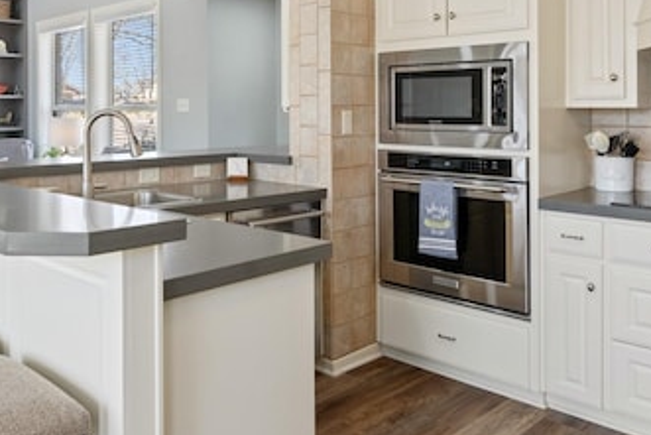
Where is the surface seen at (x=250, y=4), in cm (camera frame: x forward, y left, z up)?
(585, 66, 187)

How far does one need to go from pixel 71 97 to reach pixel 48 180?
4452 mm

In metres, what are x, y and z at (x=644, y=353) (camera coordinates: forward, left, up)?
(2.88, -1.16, -0.49)

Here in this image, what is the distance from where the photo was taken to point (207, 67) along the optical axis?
5.57 m

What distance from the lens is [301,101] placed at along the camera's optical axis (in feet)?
10.9

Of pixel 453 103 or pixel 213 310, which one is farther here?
pixel 453 103

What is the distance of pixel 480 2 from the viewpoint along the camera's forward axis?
305 centimetres

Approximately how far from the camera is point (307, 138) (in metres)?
3.34

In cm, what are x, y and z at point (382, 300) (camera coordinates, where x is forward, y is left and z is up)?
(358, -26, -40)

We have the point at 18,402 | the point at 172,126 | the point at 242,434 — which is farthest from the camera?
the point at 172,126

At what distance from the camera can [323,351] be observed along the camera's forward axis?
335 cm

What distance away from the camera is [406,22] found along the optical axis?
3.29 meters

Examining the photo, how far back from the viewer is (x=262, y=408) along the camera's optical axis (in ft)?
5.38

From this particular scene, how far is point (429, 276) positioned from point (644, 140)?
44.1 inches

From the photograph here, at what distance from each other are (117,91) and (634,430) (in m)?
5.14

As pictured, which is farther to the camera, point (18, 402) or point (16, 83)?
point (16, 83)

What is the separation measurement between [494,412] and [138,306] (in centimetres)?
214

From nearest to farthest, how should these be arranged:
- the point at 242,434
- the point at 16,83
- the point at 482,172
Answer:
1. the point at 242,434
2. the point at 482,172
3. the point at 16,83

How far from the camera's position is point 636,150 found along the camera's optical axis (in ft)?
10.8

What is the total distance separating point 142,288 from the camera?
1.31 metres

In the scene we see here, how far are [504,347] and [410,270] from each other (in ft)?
1.72

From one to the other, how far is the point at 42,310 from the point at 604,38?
8.34ft

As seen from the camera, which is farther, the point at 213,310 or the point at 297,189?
the point at 297,189
